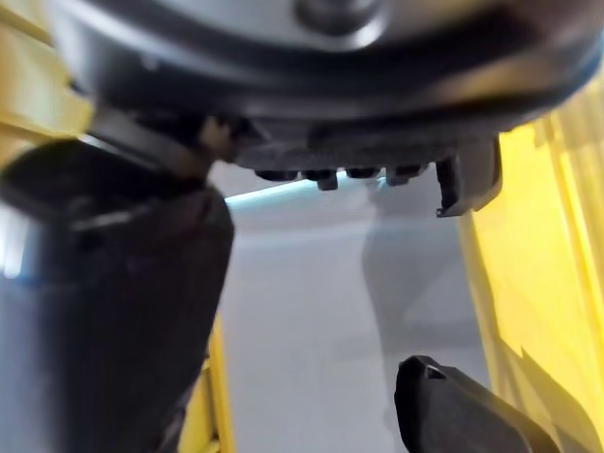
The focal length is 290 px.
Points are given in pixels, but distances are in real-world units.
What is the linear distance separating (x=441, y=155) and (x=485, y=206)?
0.660 feet

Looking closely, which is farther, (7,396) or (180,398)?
(180,398)

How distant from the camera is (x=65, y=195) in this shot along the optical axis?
0.157ft

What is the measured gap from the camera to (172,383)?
67 millimetres

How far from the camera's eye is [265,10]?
0.046m

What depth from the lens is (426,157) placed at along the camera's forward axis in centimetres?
7.2

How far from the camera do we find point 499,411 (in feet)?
0.576

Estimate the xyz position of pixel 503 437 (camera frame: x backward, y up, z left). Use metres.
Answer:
(-0.175, -0.131, -0.125)

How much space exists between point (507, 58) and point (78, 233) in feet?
0.242

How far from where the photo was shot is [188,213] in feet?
0.201

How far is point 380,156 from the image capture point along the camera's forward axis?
0.235ft

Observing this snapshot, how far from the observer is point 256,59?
4.8 centimetres

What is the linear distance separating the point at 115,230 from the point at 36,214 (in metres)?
0.011

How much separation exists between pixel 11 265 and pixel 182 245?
26 mm

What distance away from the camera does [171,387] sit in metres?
0.067

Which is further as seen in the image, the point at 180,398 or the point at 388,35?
the point at 180,398

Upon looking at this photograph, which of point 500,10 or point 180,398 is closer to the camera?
point 500,10

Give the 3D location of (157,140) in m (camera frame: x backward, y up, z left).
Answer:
(-0.058, 0.017, 0.028)

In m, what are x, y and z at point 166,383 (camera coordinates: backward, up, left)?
(-0.066, -0.035, 0.030)

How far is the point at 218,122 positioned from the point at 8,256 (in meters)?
0.040

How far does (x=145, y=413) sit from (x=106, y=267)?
36 millimetres
